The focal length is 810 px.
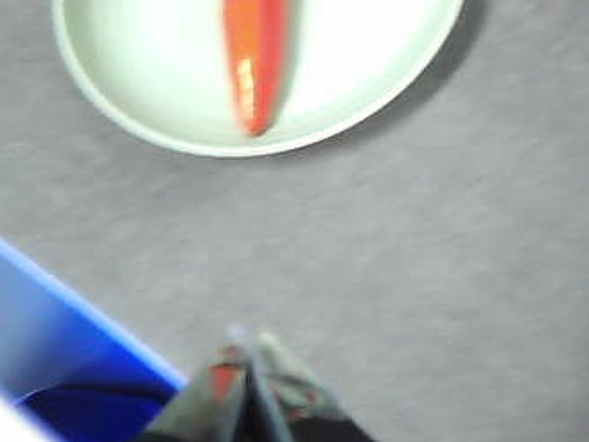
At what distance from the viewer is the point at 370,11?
15.38 inches

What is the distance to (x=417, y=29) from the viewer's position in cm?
37.4

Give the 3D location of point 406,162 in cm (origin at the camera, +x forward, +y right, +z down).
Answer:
(36.7, 5.1, -2.6)

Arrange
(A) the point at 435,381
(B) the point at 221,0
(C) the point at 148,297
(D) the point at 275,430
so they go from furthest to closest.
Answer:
1. (B) the point at 221,0
2. (C) the point at 148,297
3. (A) the point at 435,381
4. (D) the point at 275,430

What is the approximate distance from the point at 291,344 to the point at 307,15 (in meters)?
0.161

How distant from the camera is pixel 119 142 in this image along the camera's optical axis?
38.9cm

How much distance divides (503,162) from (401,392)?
11.0cm

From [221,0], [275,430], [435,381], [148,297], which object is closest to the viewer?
[275,430]

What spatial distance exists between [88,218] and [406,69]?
0.531ft

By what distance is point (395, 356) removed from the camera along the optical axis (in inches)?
13.42

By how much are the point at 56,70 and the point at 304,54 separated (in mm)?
127

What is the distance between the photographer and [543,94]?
368 mm

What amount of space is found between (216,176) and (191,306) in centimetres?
6.2

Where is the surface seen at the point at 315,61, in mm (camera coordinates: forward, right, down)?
(386, 10, -76)

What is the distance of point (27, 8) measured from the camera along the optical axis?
16.52 inches

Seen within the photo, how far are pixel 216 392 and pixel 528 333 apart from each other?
0.253 m

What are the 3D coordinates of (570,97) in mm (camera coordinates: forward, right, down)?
(366, 122, -55)

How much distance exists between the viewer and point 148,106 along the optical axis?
38.0 cm

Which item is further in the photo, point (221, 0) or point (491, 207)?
point (221, 0)

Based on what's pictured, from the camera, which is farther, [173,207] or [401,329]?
[173,207]

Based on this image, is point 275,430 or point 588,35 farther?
point 588,35

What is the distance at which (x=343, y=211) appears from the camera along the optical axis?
36.4 centimetres

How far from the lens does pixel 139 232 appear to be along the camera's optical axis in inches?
14.66
